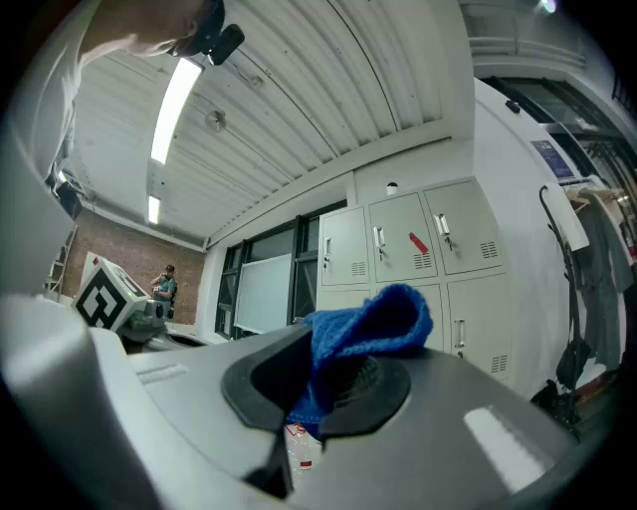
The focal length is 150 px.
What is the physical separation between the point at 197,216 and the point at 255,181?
1.942 metres

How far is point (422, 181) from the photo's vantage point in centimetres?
106.5

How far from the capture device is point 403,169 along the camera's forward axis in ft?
3.936

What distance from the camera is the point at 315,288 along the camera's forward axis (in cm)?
189.7

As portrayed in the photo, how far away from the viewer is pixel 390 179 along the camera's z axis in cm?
125.3

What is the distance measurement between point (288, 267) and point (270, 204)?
39.95 inches

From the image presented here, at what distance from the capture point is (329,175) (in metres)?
1.646

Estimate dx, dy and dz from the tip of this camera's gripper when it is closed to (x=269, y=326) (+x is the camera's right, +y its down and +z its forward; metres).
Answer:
(-0.784, 1.081, 1.968)

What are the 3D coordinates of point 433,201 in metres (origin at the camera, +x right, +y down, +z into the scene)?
(0.523, -0.232, 0.588)

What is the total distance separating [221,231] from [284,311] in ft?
8.815

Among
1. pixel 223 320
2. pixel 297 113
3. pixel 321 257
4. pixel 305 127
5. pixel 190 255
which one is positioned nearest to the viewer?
pixel 321 257

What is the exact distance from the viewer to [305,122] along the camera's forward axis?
1.209 metres

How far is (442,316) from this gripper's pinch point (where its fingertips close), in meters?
0.606

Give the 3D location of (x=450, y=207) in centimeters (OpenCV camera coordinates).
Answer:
(57.6, -19.6, 53.6)

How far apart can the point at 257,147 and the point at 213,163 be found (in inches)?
27.70

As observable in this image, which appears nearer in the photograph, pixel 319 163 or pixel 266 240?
pixel 319 163

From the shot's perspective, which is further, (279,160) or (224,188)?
(224,188)

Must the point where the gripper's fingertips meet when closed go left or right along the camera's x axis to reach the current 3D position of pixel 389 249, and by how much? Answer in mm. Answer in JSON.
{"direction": "right", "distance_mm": 317}

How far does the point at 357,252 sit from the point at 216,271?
385.8cm

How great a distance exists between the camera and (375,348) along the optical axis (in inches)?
2.58

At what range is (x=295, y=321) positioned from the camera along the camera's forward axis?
5.649 feet

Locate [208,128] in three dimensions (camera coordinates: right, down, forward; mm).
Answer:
(-1222, -1327, 1120)

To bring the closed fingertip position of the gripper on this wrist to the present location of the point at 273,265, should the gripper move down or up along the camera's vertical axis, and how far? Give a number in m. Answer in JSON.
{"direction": "down", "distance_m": 0.177}

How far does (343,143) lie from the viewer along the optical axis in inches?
56.74

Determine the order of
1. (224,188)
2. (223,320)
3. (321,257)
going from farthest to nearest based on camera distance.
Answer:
(223,320) → (224,188) → (321,257)

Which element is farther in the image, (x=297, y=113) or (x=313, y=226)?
(x=313, y=226)

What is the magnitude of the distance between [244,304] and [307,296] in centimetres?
151.9
